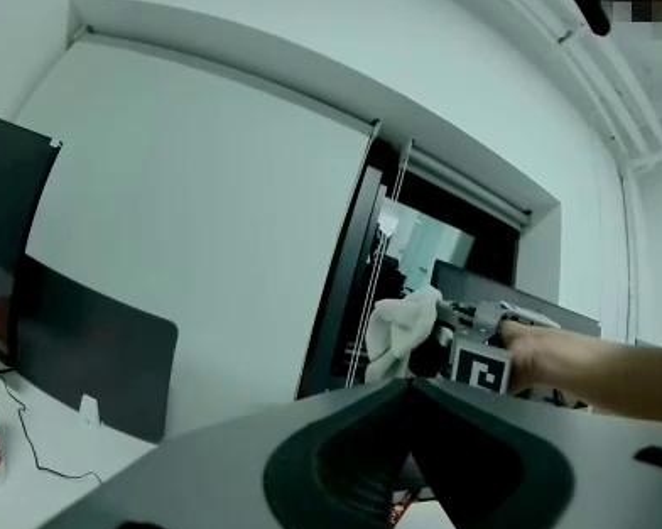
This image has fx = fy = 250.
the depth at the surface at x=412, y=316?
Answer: About 272 millimeters.
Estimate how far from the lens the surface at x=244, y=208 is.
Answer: About 701 millimeters.
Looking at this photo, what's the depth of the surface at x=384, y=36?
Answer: About 702 millimeters.
